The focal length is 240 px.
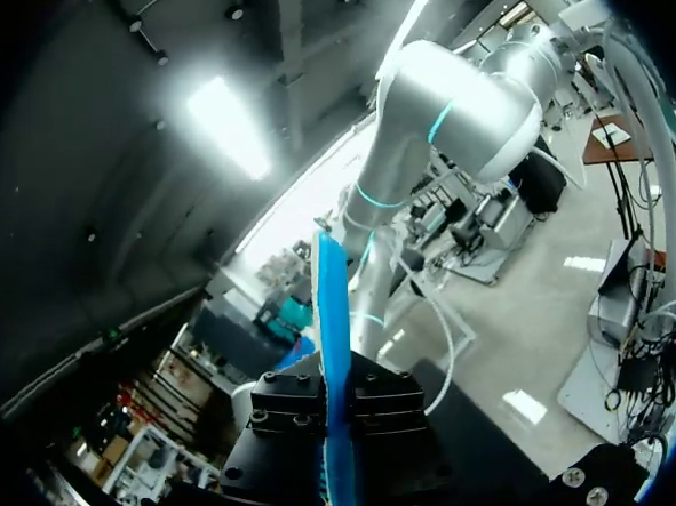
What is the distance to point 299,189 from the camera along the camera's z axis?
4.333 meters

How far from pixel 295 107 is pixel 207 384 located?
452.8 cm

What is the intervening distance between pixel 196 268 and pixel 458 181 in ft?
15.747

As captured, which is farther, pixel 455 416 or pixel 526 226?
pixel 526 226

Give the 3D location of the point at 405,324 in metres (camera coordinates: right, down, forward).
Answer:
(0.608, 0.642, 2.045)

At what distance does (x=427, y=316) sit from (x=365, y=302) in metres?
1.692

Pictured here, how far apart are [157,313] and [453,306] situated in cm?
452.0

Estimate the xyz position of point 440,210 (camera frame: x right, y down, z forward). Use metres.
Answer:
(1.334, -0.562, 2.916)

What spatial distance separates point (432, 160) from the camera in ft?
5.687

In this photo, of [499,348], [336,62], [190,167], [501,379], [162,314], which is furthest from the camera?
[162,314]

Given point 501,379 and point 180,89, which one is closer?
point 501,379

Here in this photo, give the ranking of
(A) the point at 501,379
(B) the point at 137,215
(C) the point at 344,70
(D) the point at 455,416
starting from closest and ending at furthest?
(D) the point at 455,416, (A) the point at 501,379, (B) the point at 137,215, (C) the point at 344,70

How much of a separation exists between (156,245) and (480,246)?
388.6 centimetres

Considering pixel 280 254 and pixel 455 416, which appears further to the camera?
pixel 280 254

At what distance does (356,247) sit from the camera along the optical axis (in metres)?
0.482

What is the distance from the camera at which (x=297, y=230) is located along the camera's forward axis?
446.4 centimetres

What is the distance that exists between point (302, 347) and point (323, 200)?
3.356 m

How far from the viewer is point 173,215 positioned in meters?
2.643

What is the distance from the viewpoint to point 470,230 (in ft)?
6.488

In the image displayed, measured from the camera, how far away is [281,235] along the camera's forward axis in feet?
14.699

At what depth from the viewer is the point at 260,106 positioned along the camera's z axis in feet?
7.663

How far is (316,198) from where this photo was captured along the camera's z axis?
4.375 meters

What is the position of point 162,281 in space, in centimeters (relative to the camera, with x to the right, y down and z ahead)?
(-303.5, 44.9, 337.2)
